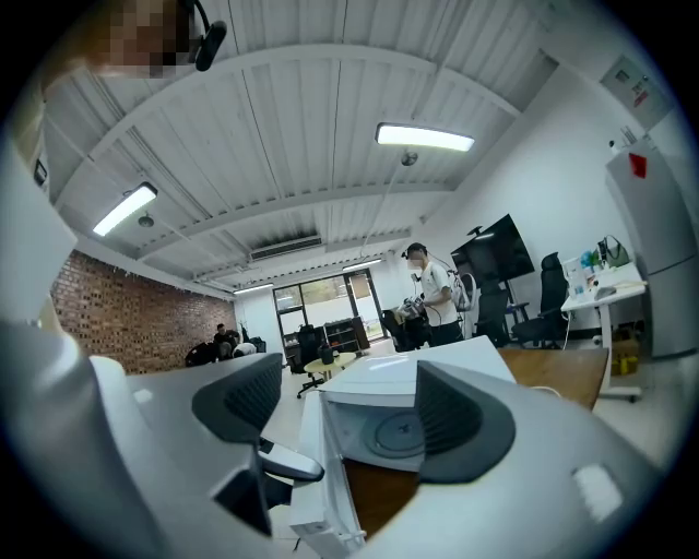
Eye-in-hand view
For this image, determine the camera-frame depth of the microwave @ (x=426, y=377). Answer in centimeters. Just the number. 6.6
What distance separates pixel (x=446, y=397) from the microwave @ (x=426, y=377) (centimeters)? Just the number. 1.6
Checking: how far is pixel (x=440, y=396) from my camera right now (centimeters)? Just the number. 5.4
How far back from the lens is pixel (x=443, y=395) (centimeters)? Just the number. 5.2
